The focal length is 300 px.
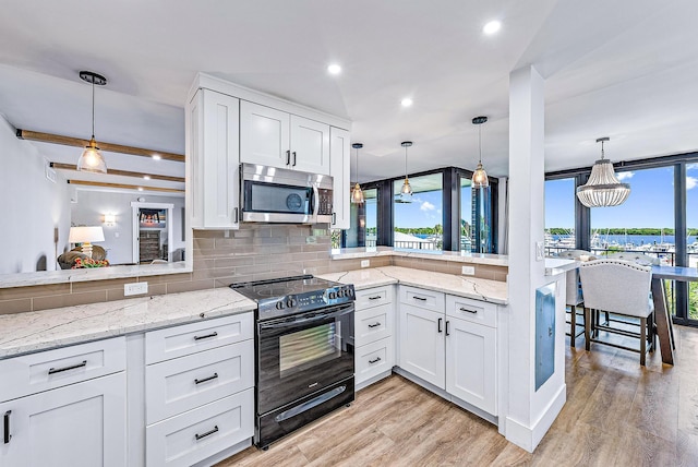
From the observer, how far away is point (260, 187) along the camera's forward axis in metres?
2.30

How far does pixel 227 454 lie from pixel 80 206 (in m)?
8.98

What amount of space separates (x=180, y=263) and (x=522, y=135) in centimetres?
267

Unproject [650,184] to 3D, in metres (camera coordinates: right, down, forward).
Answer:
(4.50, -0.72, 4.46)

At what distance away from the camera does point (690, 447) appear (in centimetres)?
188

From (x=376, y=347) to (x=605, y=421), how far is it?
5.62 ft

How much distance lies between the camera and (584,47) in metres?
1.73

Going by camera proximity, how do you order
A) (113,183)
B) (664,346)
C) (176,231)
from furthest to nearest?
1. (176,231)
2. (113,183)
3. (664,346)

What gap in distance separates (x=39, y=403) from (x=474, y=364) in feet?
7.98

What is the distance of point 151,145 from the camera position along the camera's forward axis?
383 cm

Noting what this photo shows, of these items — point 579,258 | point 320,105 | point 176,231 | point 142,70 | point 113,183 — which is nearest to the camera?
point 142,70

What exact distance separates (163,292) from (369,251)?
6.72 ft

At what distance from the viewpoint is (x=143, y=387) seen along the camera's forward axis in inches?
61.1

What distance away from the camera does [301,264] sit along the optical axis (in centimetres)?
289

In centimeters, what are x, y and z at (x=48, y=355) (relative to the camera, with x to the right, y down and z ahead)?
(-134, 54, 133)

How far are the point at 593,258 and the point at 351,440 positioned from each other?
14.5ft

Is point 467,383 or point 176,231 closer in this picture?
point 467,383

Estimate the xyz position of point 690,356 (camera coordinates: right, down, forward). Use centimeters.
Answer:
(367, 132, 321)

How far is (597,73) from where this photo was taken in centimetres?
204

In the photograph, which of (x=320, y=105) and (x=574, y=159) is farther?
(x=574, y=159)

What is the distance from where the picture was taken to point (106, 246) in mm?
8172

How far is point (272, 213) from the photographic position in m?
2.35

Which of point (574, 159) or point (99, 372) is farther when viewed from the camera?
point (574, 159)
